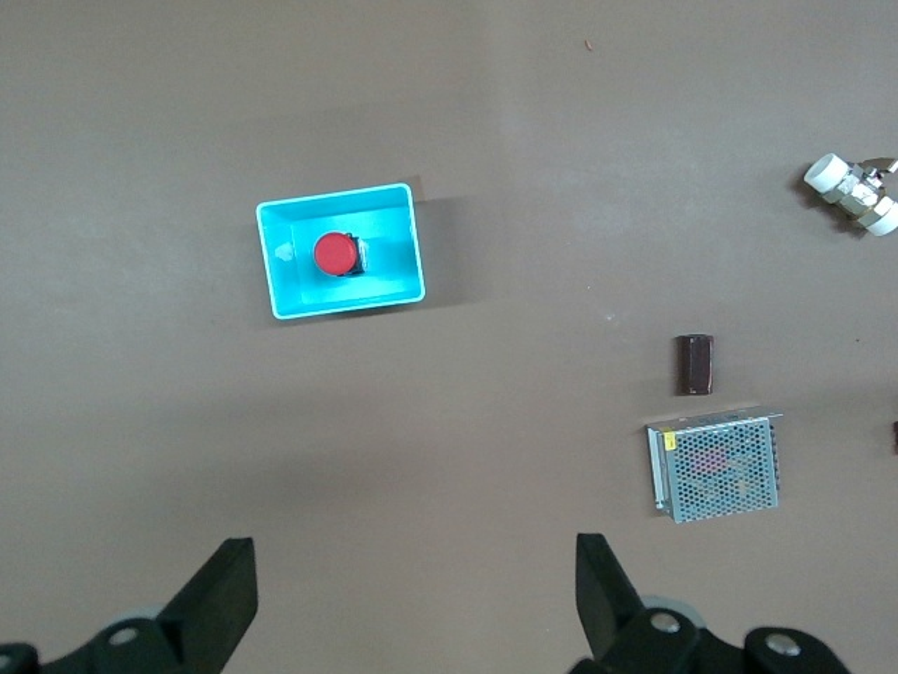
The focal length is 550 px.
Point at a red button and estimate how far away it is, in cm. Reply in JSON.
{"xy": [334, 249], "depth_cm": 48.6}
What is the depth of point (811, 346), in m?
0.577
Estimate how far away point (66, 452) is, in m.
0.598
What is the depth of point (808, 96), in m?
0.550
